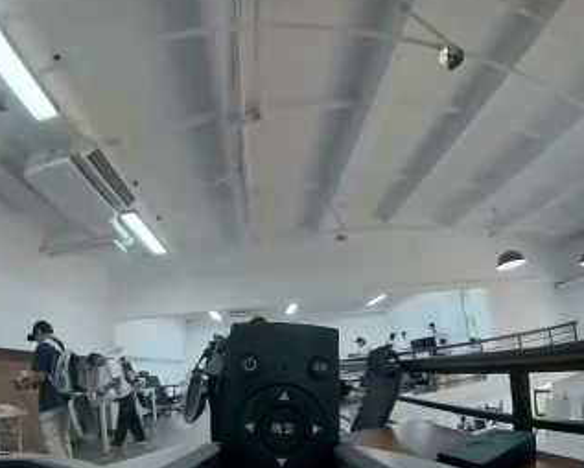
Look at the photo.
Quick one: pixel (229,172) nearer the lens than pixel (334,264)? Yes
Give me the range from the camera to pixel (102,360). Seen from the camera, pixel (102,360) lies at a depth of 3.52 m.
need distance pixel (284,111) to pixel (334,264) The distance separating pixel (284,111) and pixel (334,264) is roughly 2.73 m.
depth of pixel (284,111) Pixel (284,111) sits 3.01 m from the camera.
